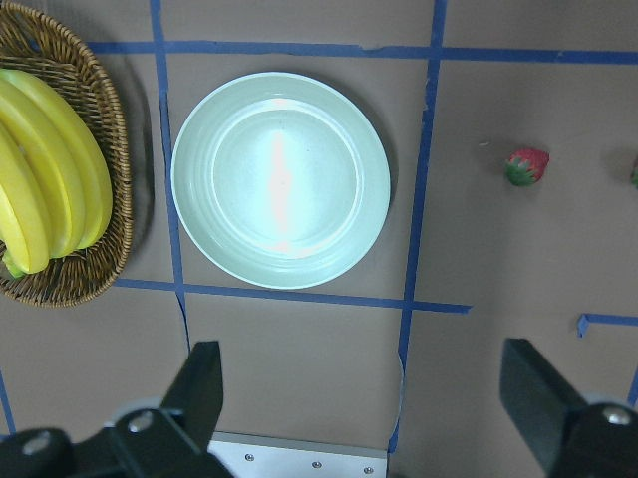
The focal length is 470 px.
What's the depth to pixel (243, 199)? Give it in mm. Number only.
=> 440
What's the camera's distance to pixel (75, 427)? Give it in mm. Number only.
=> 578
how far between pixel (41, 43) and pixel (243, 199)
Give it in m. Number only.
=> 0.220
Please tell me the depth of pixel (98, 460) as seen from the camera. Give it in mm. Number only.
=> 94
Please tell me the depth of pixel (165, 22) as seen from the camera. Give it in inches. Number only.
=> 15.7
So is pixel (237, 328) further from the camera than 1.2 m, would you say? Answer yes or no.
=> no
